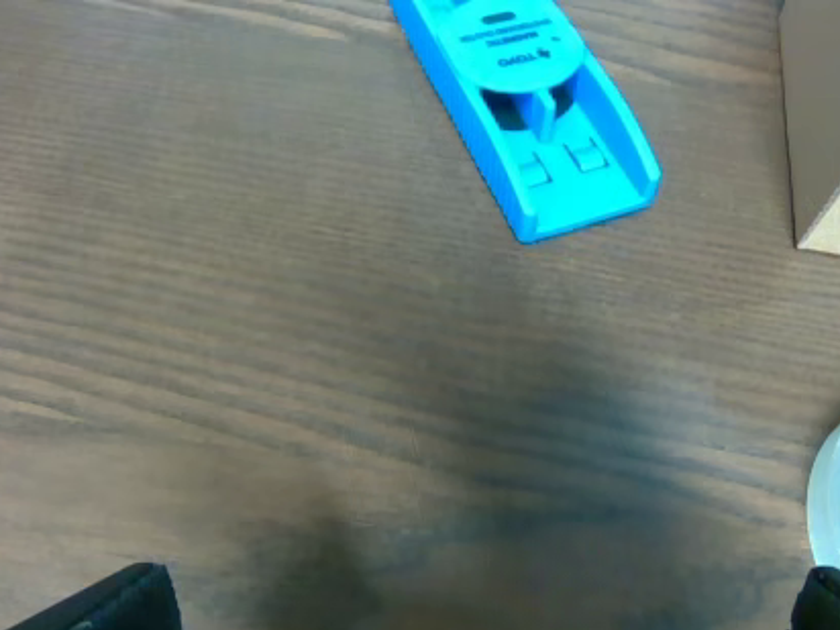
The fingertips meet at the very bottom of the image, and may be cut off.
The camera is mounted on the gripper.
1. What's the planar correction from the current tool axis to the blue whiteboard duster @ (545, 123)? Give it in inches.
right: 0.9 in, up: 1.9 in
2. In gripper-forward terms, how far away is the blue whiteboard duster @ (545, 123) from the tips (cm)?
17.7 cm
